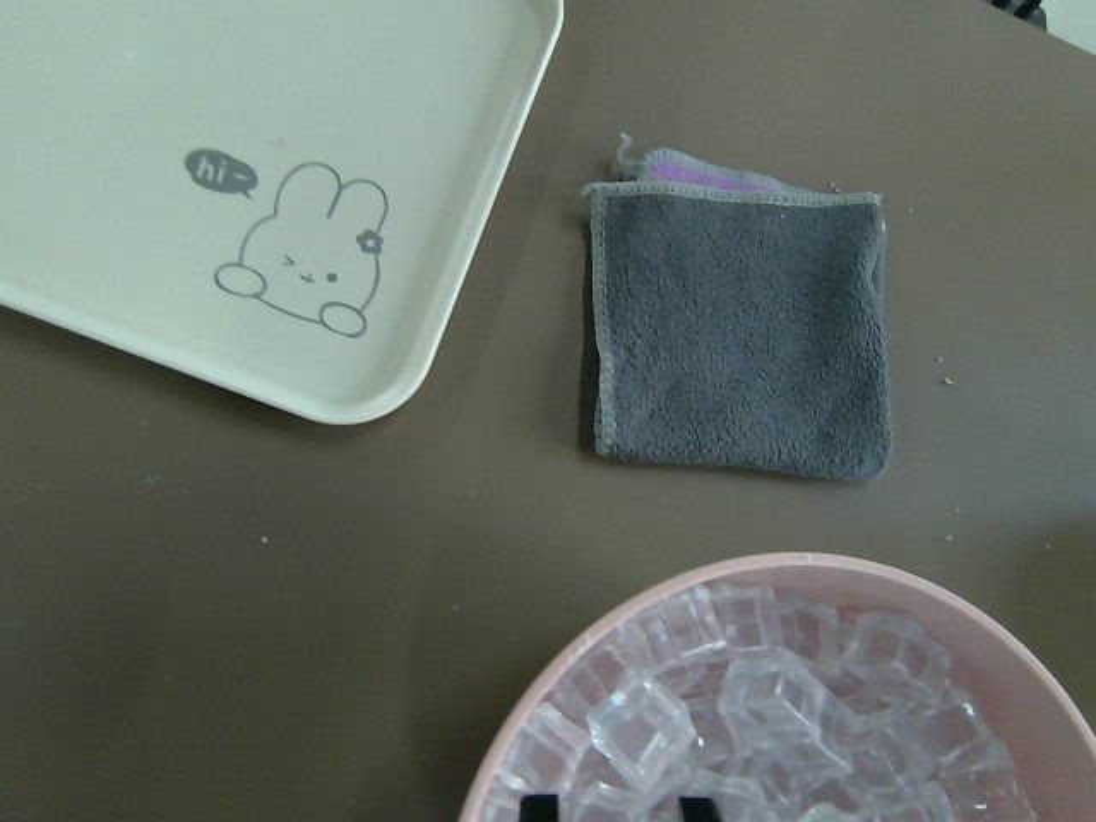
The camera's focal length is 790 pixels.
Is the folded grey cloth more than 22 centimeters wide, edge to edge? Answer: No
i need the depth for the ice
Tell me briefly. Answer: The camera depth at the ice is 25 centimeters.
